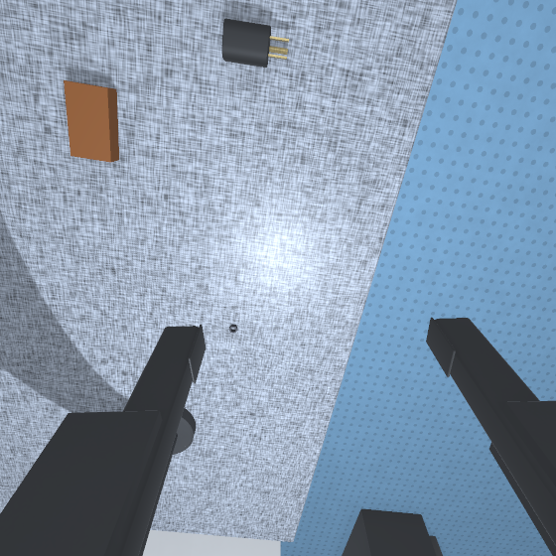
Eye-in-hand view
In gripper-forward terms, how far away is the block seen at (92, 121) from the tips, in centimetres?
24.6 centimeters

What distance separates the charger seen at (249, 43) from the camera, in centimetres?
28.5 centimeters

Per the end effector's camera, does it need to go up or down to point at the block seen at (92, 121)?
Up

